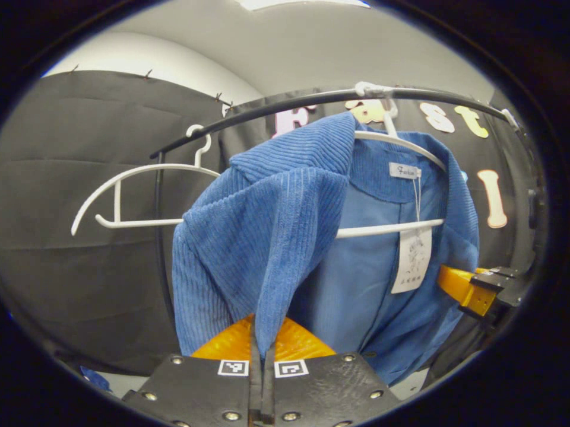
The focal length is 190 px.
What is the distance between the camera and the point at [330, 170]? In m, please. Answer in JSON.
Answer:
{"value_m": 0.103}
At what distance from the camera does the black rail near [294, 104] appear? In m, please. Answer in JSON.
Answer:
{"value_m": 0.218}
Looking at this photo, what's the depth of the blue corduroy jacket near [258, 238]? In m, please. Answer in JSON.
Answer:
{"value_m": 0.103}
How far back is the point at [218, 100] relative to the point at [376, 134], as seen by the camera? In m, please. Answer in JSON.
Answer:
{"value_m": 0.970}
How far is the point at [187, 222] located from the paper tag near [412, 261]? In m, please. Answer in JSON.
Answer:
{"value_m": 0.232}
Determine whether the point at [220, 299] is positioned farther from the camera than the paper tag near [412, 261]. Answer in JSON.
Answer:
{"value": false}
